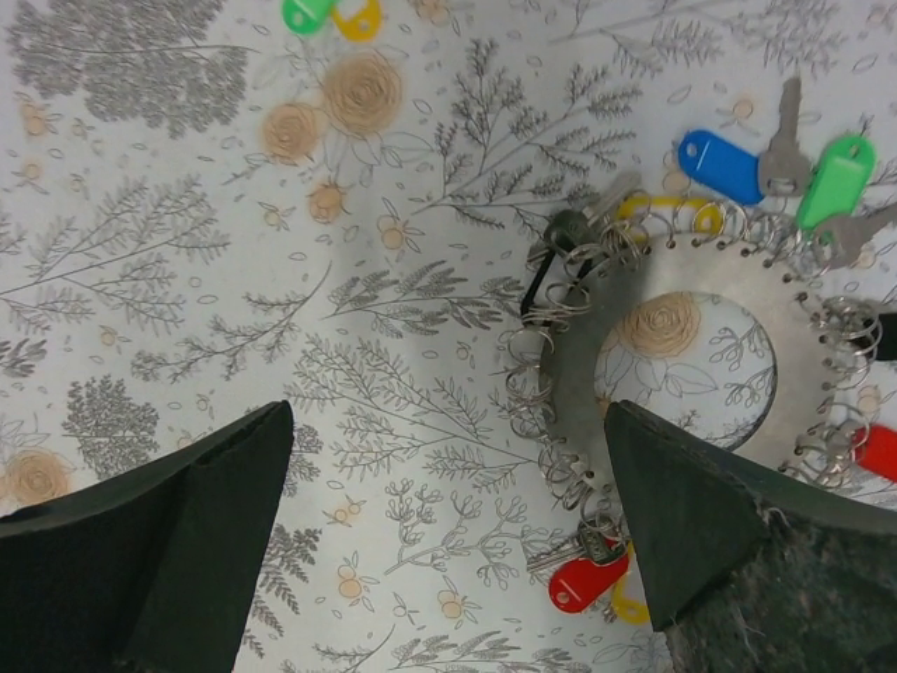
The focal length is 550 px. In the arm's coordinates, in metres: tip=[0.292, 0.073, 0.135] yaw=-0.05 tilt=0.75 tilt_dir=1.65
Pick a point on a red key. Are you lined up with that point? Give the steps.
Red key: at (580, 581)
Where the gripper would land if it went straight down: (485, 347)
Error right in the picture ≈ 0.051 m
Error up in the picture ≈ -0.125 m
Picture right, in the arm's axes = (cos(yaw), sin(yaw)) = (cos(-0.05), sin(-0.05)) = (0.999, -0.050)
Picture up, in the arm's axes = (-sin(yaw), cos(yaw)) = (0.050, 0.999)
Move = error right × picture right + error up × picture up = 0.051 × (0.999, -0.050) + (-0.125) × (0.050, 0.999) = (0.045, -0.127) m
New position = tip + move = (0.292, 0.073) + (0.045, -0.127) = (0.337, -0.054) m
Distance to move = √(0.045² + (-0.127)²) = 0.135 m
Lined up (within 0.02 m)? 0.135 ≥ 0.02, so no
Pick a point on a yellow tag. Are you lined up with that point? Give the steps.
Yellow tag: at (362, 27)
Where the gripper would land if it went straight down: (485, 347)
Error right in the picture ≈ -0.061 m
Error up in the picture ≈ 0.155 m
Picture right, in the arm's axes = (cos(yaw), sin(yaw)) = (cos(-0.05), sin(-0.05)) = (0.999, -0.050)
Picture up, in the arm's axes = (-sin(yaw), cos(yaw)) = (0.050, 0.999)
Move = error right × picture right + error up × picture up = -0.061 × (0.999, -0.050) + 0.155 × (0.050, 0.999) = (-0.053, 0.158) m
New position = tip + move = (0.292, 0.073) + (-0.053, 0.158) = (0.239, 0.231) m
Distance to move = √((-0.053)² + 0.158²) = 0.167 m
Lined up (within 0.02 m)? 0.167 ≥ 0.02, so no
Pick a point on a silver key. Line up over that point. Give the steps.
Silver key: at (782, 171)
Where the gripper would land if it went straight down: (485, 347)
Error right in the picture ≈ 0.137 m
Error up in the picture ≈ 0.084 m
Picture right, in the arm's axes = (cos(yaw), sin(yaw)) = (cos(-0.05), sin(-0.05)) = (0.999, -0.050)
Picture up, in the arm's axes = (-sin(yaw), cos(yaw)) = (0.050, 0.999)
Move = error right × picture right + error up × picture up = 0.137 × (0.999, -0.050) + 0.084 × (0.050, 0.999) = (0.141, 0.077) m
New position = tip + move = (0.292, 0.073) + (0.141, 0.077) = (0.433, 0.150) m
Distance to move = √(0.141² + 0.077²) = 0.161 m
Already lined up (within 0.02 m)? 0.161 ≥ 0.02, so no
